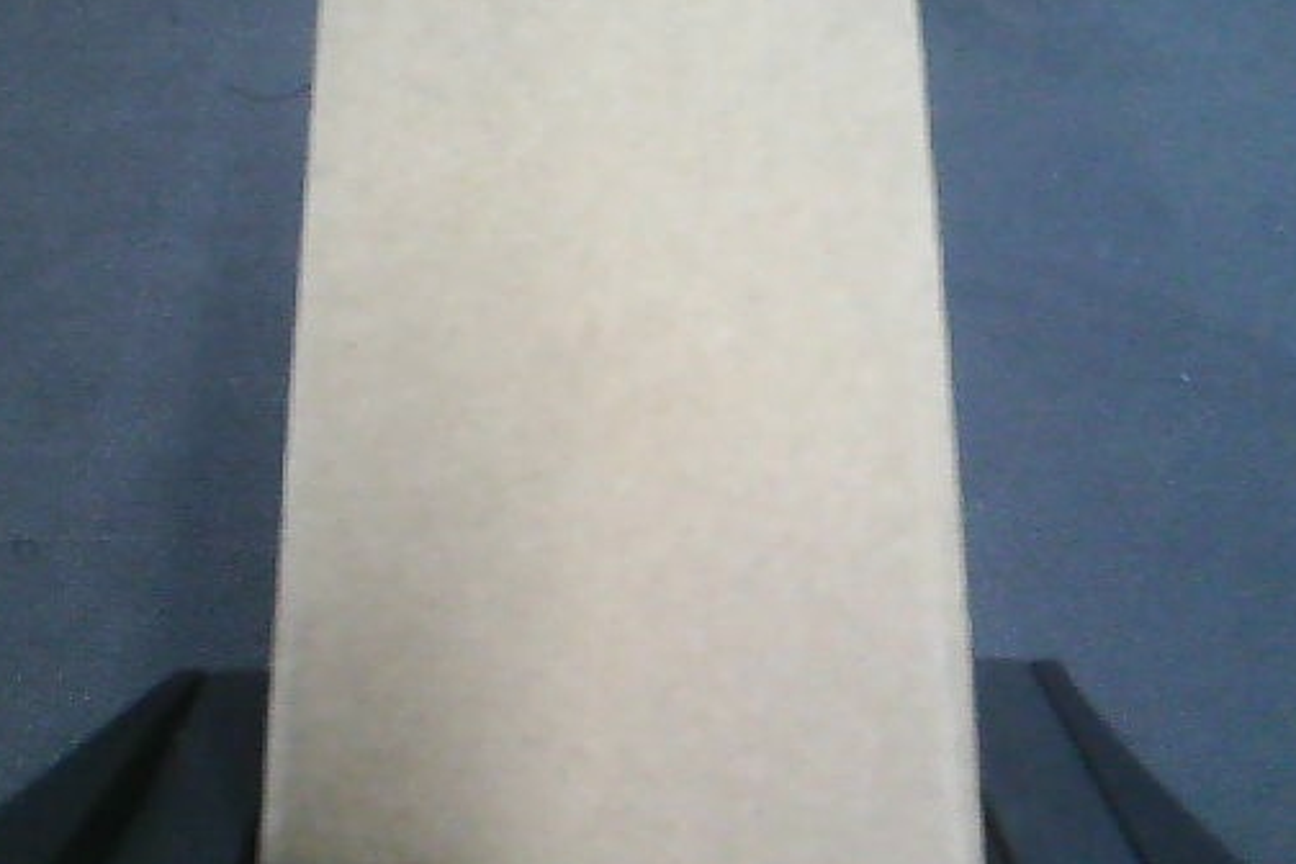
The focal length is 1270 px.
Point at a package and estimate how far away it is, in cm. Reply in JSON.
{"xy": [621, 289], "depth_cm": 9.2}
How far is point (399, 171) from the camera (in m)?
0.10
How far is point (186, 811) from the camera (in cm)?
8.6
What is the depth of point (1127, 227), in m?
0.59
